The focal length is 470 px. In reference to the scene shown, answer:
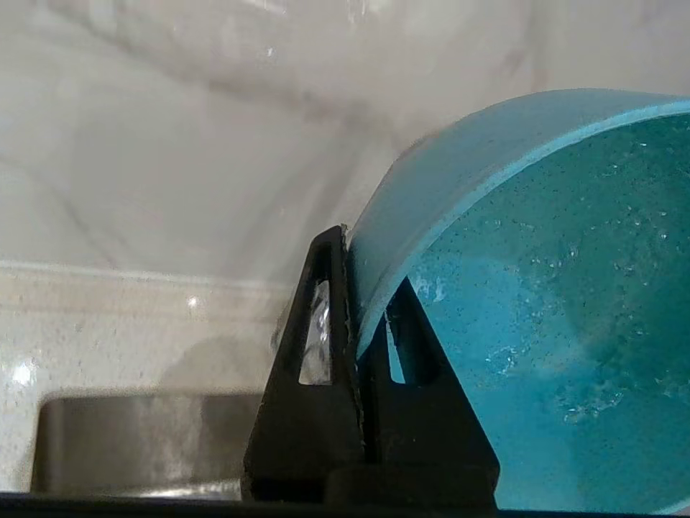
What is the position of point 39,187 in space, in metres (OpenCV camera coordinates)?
(-0.268, -0.063, 0.387)

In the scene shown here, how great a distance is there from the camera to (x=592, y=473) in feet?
0.49

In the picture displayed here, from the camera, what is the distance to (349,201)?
0.54 meters

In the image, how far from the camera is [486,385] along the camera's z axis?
6.59 inches

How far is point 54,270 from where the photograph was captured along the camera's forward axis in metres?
0.43

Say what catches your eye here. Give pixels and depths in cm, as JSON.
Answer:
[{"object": "light blue bowl", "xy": [560, 288], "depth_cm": 16.4}]

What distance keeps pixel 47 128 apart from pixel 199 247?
0.606 ft

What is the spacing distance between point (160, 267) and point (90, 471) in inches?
8.18

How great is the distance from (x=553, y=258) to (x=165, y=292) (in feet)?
1.42

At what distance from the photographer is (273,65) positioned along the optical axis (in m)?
0.42

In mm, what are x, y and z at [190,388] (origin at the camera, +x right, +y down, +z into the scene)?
(-159, 133, 466)

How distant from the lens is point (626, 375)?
160 millimetres

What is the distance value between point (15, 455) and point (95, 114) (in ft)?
0.94

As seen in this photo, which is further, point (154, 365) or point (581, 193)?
point (154, 365)

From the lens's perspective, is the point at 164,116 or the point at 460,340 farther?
the point at 164,116

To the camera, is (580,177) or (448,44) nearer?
(580,177)

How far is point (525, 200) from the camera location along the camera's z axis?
0.14 metres

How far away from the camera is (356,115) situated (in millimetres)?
481
